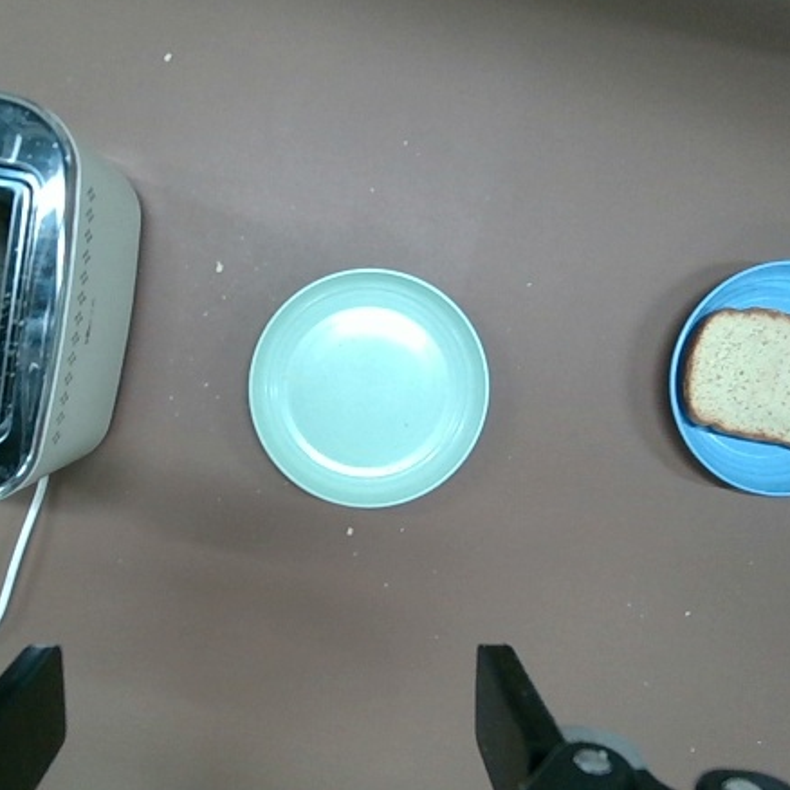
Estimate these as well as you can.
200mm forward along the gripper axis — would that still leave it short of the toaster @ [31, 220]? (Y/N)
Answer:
Y
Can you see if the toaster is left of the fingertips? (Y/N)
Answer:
Y
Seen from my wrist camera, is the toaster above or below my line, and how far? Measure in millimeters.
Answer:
up: 143mm
